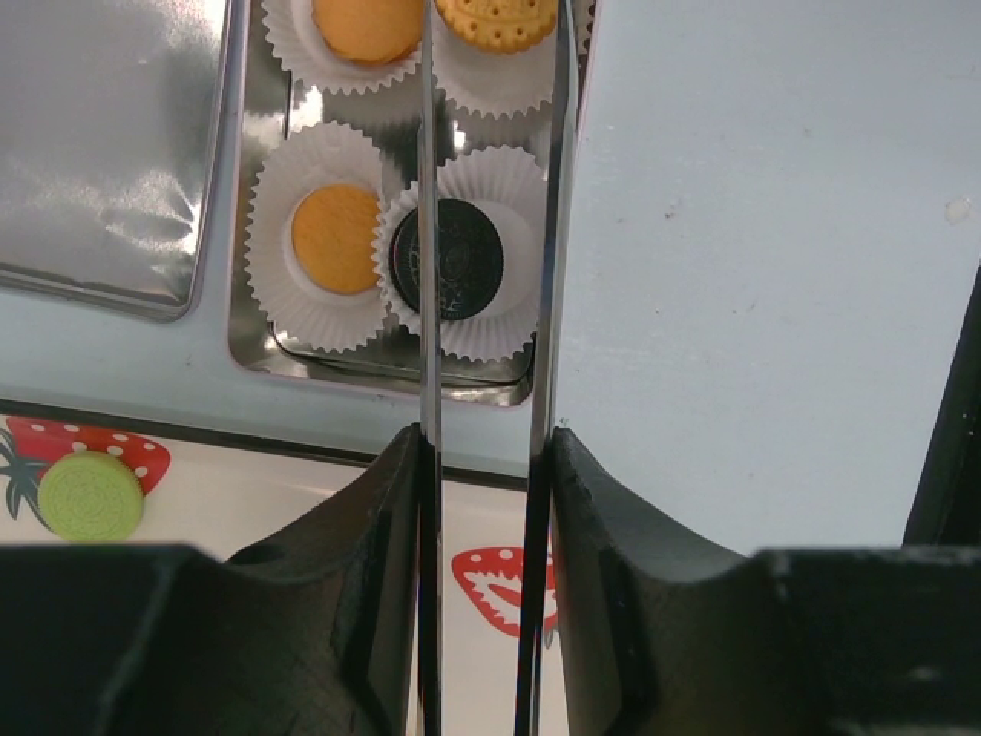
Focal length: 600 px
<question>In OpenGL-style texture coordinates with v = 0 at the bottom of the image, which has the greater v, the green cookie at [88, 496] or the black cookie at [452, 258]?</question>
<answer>The black cookie.</answer>
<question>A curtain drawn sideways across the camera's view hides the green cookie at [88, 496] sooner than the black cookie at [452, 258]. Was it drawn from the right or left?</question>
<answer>Left.</answer>
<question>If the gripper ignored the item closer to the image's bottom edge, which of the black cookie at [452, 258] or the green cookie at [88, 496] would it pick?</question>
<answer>The black cookie.</answer>
